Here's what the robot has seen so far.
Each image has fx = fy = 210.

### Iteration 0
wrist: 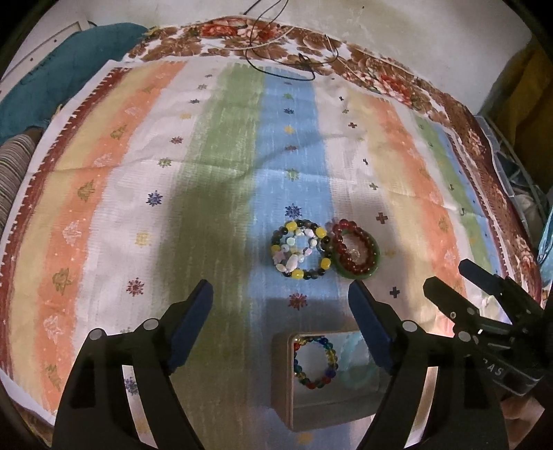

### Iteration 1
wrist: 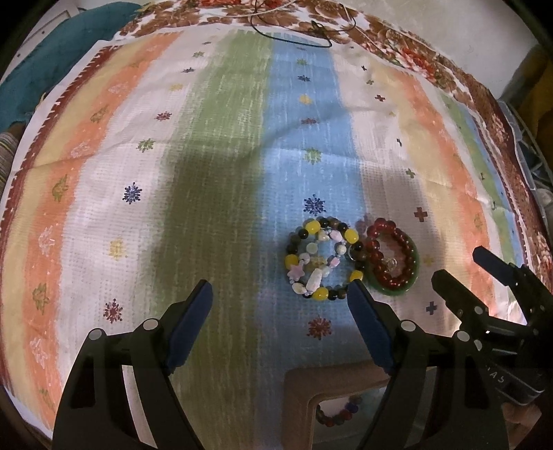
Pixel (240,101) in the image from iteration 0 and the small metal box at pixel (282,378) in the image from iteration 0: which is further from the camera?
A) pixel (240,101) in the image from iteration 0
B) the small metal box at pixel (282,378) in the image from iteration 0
A
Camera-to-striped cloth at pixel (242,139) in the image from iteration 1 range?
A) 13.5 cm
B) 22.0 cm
B
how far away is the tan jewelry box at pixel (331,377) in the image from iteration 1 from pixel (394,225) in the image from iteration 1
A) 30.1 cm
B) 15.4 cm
B
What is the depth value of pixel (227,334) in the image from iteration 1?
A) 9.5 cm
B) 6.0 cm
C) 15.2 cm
C
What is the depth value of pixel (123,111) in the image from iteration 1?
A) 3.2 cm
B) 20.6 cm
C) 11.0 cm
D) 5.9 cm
B
